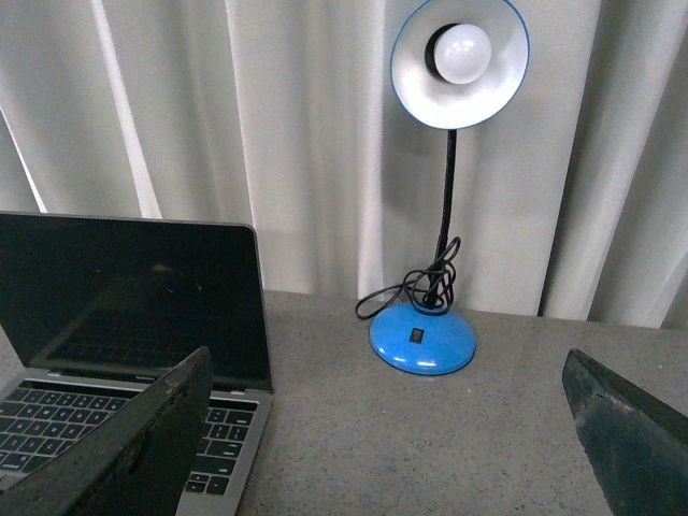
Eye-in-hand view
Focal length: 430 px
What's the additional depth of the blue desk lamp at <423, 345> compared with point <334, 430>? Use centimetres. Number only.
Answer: 8.0
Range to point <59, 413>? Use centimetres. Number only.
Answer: 44.6
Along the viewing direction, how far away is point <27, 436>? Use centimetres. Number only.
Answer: 42.0
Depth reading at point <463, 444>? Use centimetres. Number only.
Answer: 42.7
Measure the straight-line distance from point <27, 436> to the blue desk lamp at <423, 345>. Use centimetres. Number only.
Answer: 42.8
